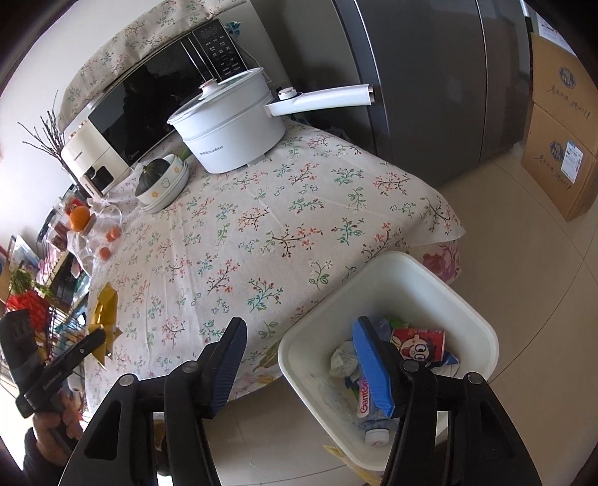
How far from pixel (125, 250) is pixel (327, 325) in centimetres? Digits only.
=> 55.2
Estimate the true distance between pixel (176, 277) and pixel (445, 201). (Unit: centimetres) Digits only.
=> 43.5
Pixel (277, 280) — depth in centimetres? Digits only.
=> 27.4
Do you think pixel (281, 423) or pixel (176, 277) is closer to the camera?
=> pixel (176, 277)
